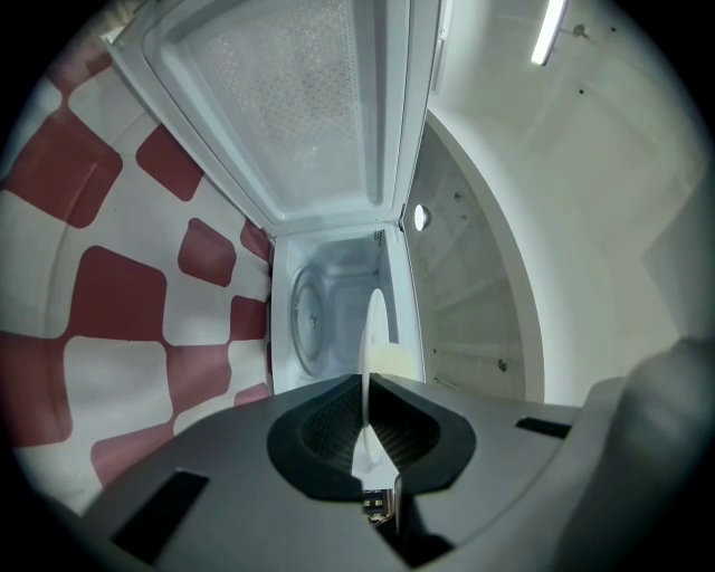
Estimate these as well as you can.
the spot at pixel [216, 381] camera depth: 5.9 inches
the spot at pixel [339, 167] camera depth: 6.9 inches
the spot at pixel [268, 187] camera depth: 7.4 inches
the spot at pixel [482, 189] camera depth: 49.8 inches
